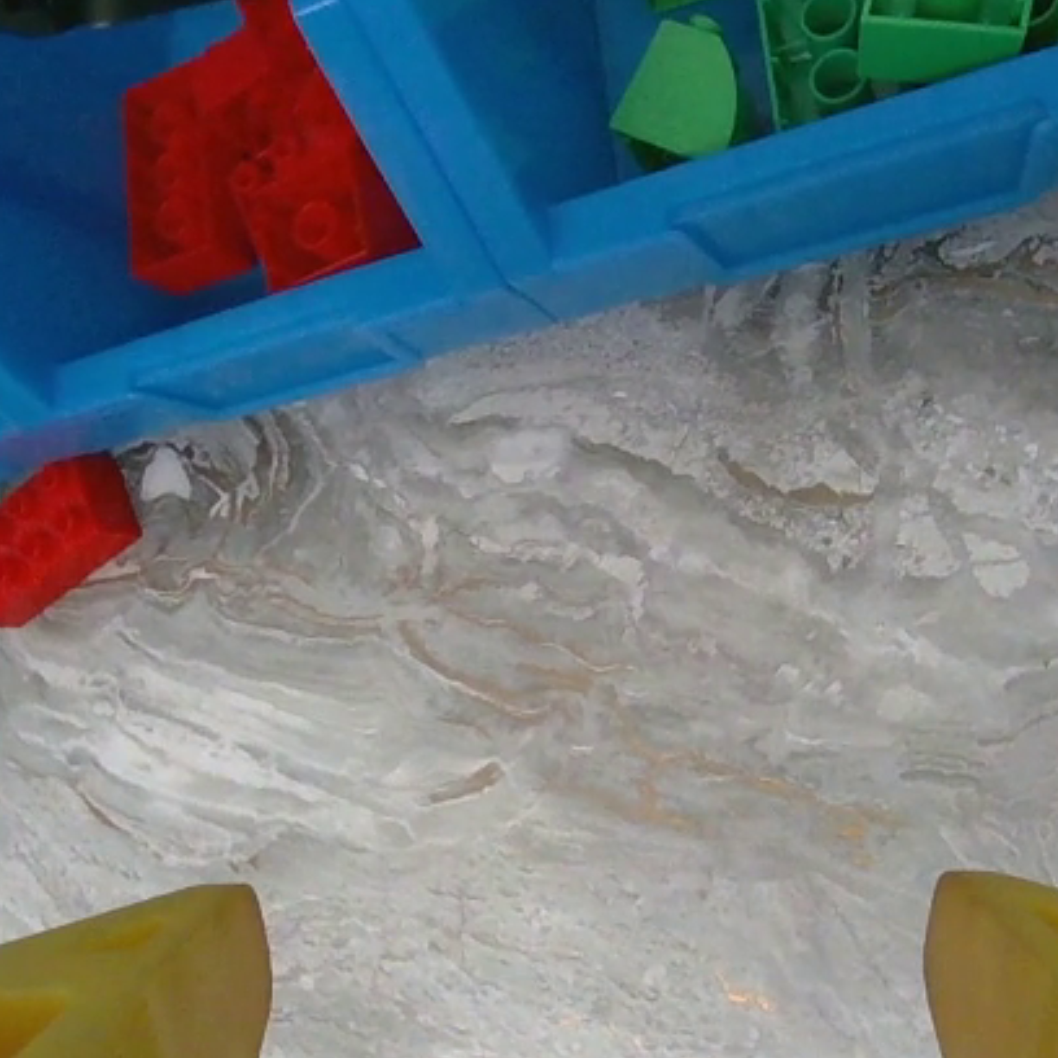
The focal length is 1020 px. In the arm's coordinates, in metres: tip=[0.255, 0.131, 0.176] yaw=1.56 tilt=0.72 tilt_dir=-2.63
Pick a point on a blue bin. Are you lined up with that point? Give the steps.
Blue bin: pixel (844, 188)
Where the gripper would land if lowered vertically: (870, 791)
Offset right in the image ~ 0.012 m (measured parallel to the ground, though from here the point appears left of the landing spot)
Offset up in the image ~ 0.122 m
Image right, in the arm's axes = (cos(yaw), sin(yaw)) = (cos(1.56), sin(1.56)) = (0.011, 1.000)
Image up, in the arm's axes = (-sin(yaw), cos(yaw)) = (-1.000, 0.011)
Move = offset right * image right + offset up * image up = 0.012 * (0.011, 1.000) + 0.122 * (-1.000, 0.011) = (-0.122, 0.013) m
Target = tip + move = (0.255, 0.131) + (-0.122, 0.013) = (0.133, 0.144) m
Distance to move = sqrt((-0.122)**2 + 0.013**2) = 0.123 m
Lined up (within 0.02 m)? 0.123 >= 0.02, so no
